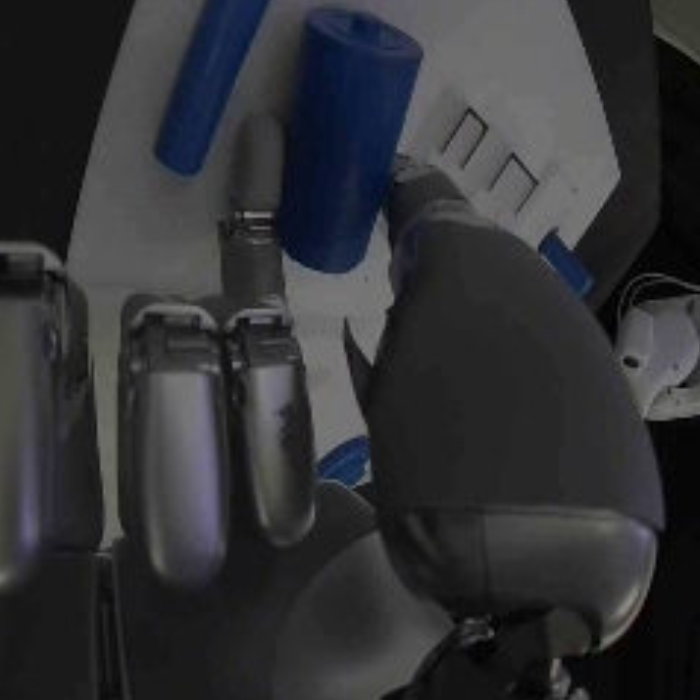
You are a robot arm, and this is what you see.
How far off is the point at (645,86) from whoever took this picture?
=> 241 millimetres.
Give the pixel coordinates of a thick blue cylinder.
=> (348,136)
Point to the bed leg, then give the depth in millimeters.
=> I can't see the bed leg here.
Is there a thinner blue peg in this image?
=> Yes.
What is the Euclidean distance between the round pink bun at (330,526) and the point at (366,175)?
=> I can't see the round pink bun here.
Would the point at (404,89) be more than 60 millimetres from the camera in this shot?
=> Yes.
